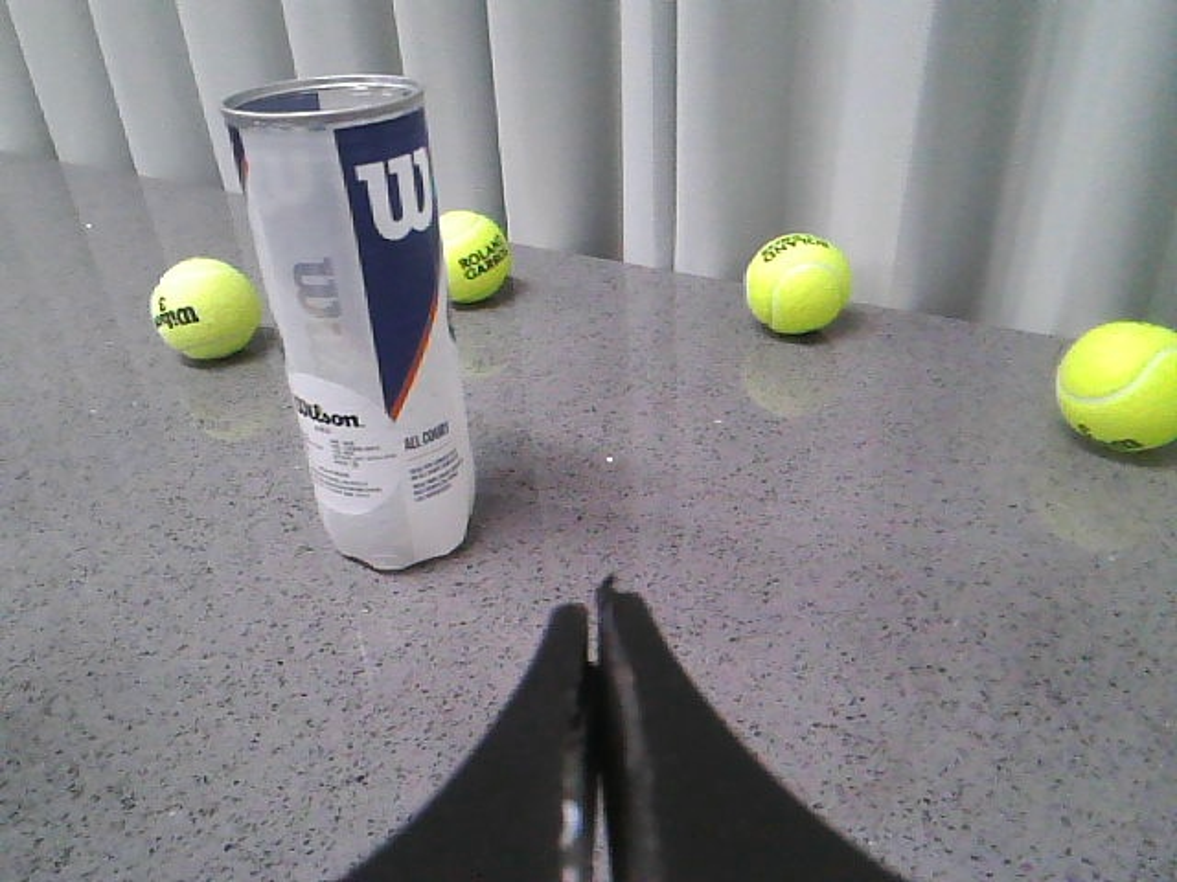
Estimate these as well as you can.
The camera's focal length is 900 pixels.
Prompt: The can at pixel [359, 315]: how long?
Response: around 211mm

